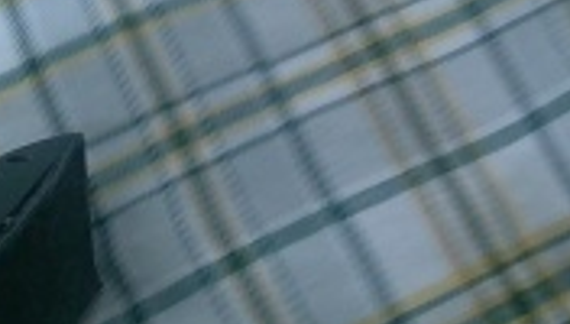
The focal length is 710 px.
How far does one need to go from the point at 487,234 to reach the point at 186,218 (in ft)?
0.15

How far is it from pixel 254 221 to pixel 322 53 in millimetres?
31

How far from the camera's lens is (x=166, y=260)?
0.343 feet

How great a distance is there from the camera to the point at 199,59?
0.12 m

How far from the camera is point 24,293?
7.2cm

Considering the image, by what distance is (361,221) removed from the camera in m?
0.11

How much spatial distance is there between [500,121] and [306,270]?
4.1 cm

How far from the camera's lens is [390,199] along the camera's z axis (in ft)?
0.36

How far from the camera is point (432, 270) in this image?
105mm

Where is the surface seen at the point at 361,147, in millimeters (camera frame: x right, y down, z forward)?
(12, -2, 111)

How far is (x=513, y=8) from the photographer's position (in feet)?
0.41

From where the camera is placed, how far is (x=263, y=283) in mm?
103

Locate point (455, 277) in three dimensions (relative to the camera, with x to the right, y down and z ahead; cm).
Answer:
(2.5, 1.7, 10.5)

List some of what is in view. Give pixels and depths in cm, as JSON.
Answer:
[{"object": "plaid cloth", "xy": [435, 40], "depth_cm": 12.2}]

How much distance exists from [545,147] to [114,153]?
69 millimetres
